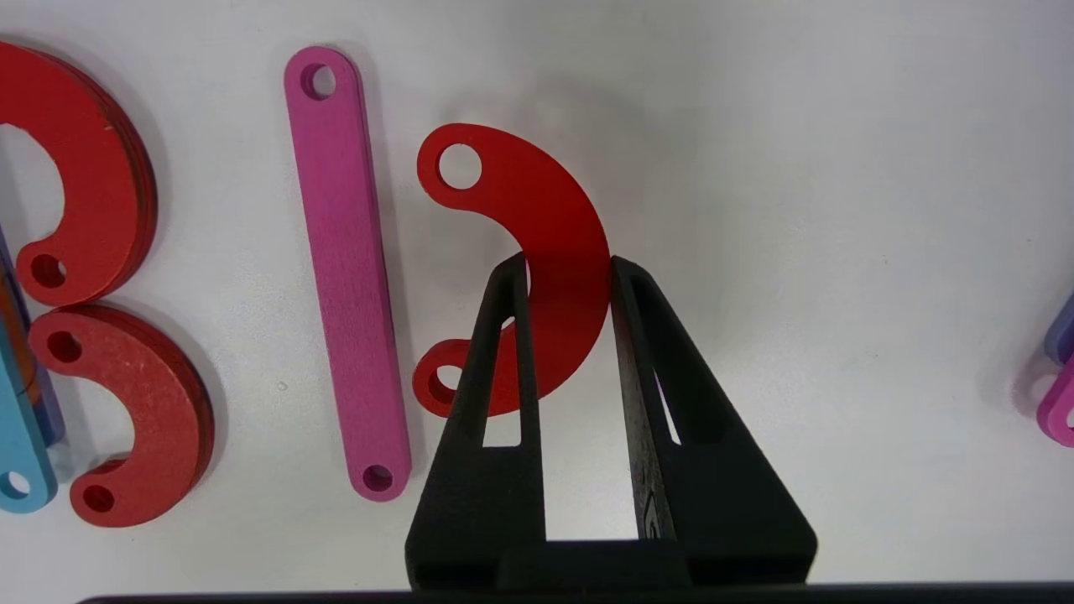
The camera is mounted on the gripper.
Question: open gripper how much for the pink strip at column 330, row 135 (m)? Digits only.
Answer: 0.020

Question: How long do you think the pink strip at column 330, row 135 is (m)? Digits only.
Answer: 0.130

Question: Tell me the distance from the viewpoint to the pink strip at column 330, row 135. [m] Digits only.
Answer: 0.142

